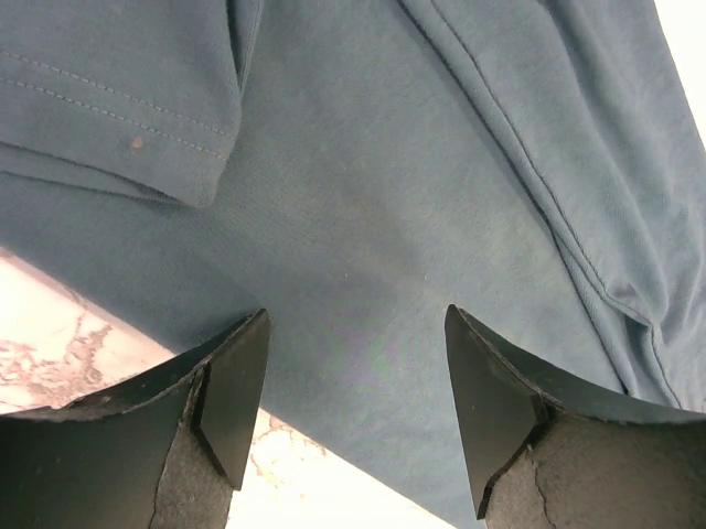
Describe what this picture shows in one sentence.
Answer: Two dark, open gripper fingers are above a grey-blue piece of fabric, possibly a garment, with folds and stitched seams, lying on a pale surface with brownish marbling.
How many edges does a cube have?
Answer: A cube has 12 edges.
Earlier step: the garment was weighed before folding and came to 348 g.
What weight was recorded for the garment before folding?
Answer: The garment weighed 348 g before folding.
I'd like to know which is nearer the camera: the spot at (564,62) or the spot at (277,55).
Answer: The spot at (277,55)
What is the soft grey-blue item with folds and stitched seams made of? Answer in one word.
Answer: Fabric
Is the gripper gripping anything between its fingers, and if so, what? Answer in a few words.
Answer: Nothing, the fingers are open.
